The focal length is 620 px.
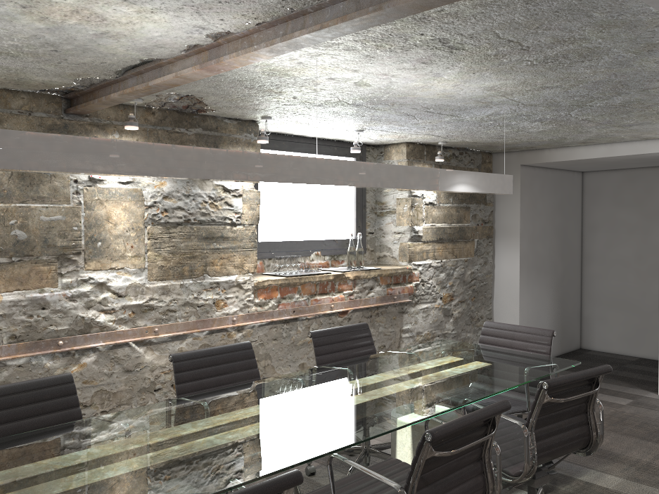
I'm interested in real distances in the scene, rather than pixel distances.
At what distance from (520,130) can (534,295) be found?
7.42ft

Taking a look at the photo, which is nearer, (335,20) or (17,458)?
(335,20)

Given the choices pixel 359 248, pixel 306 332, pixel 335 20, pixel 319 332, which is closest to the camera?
pixel 335 20

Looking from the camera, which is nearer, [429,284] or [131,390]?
[131,390]

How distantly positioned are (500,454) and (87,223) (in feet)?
8.05

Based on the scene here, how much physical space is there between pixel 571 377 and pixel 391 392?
0.76 m

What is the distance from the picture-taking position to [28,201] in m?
3.25

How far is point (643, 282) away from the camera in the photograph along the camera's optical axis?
6.60 meters

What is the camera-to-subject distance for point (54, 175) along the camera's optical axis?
3.34 meters

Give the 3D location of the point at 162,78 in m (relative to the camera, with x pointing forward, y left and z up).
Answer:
(2.60, 0.70, 0.70)

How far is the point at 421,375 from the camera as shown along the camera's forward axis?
10.1ft

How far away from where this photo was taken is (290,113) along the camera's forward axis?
3.92 metres

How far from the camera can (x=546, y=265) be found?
6.52m

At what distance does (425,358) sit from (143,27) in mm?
2251

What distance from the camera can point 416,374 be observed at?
3.12m

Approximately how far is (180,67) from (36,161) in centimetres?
92

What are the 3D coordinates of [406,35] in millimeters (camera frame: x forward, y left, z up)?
(2256, -279, 769)

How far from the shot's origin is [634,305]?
263 inches

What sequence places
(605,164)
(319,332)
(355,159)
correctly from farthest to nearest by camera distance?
(605,164)
(355,159)
(319,332)

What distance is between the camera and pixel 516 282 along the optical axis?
243 inches

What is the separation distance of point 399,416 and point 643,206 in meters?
5.23

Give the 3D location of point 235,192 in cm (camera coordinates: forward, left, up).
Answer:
(413, 62, 36)

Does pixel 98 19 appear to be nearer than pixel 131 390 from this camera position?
Yes
